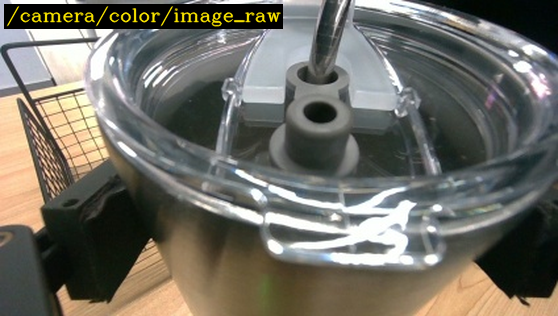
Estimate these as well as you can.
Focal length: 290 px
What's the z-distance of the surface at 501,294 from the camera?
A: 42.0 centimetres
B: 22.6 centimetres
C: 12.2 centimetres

B

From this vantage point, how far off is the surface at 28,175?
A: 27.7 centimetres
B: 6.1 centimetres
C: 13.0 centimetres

A

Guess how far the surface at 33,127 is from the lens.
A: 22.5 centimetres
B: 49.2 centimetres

A

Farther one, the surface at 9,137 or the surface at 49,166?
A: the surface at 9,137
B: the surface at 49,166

A

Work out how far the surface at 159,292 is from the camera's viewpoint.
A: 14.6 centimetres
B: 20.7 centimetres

B

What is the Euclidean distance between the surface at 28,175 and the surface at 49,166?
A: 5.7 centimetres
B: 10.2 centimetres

B

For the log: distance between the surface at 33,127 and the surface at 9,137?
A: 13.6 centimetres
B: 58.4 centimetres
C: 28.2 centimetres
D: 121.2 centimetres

A

